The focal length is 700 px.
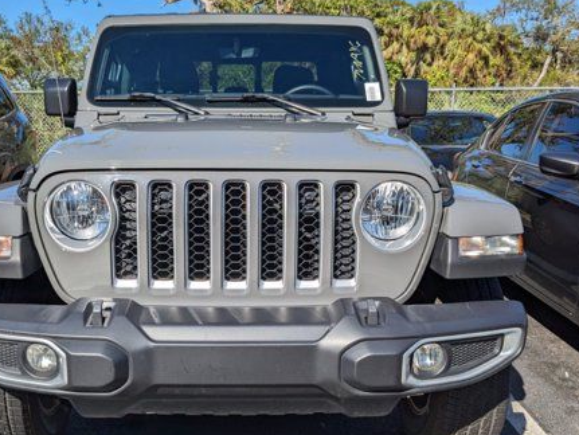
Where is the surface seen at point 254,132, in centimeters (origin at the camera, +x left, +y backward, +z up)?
(14, -285, 34)

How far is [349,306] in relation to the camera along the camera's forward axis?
8.08 feet

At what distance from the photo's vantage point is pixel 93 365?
7.49ft

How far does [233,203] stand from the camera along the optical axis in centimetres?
254

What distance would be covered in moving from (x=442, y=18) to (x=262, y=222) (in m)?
23.0

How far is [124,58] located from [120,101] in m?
0.34

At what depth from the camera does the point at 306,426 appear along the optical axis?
11.7ft

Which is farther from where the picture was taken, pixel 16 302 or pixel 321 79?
pixel 321 79

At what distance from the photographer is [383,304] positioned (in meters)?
2.50

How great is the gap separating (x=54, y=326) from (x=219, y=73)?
2.01m

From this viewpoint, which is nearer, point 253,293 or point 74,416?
point 253,293

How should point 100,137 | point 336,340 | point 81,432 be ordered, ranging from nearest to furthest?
point 336,340
point 100,137
point 81,432

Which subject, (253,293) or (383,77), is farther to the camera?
(383,77)

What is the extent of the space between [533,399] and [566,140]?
6.07 ft

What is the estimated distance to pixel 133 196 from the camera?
250 centimetres

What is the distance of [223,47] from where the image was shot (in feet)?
13.0

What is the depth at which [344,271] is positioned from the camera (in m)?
2.63

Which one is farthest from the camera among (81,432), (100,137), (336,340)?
(81,432)

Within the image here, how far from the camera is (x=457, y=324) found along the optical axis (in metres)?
2.47

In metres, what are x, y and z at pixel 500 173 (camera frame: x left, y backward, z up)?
(-1.64, -5.64, 0.34)

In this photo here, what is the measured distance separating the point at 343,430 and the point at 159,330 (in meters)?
1.59

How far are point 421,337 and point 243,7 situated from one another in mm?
17674

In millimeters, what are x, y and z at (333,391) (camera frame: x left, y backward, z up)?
(-149, -2387, -589)
